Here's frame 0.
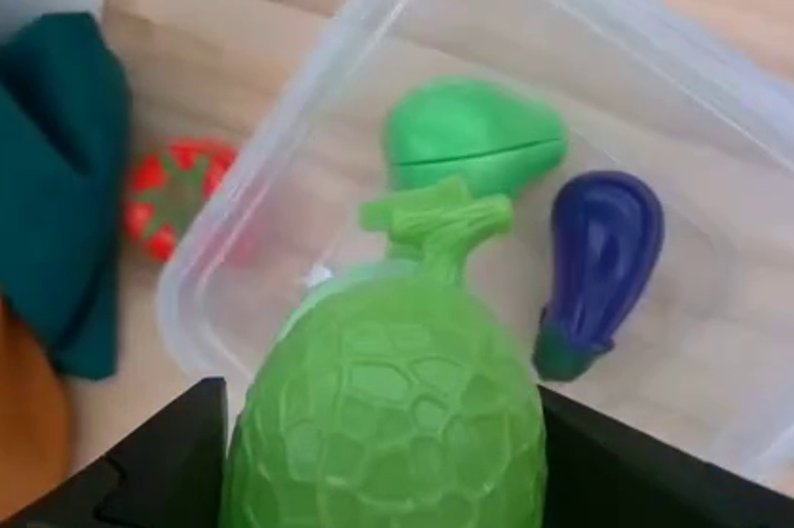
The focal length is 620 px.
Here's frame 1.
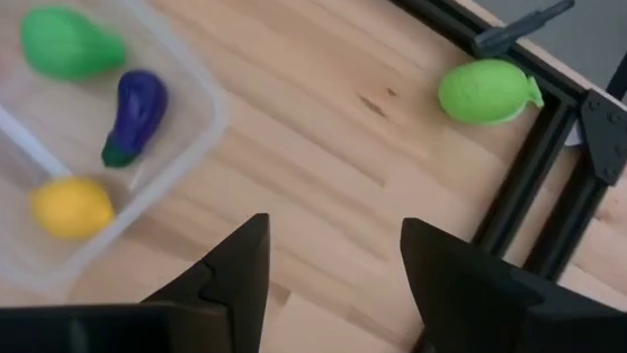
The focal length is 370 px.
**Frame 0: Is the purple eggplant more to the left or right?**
right

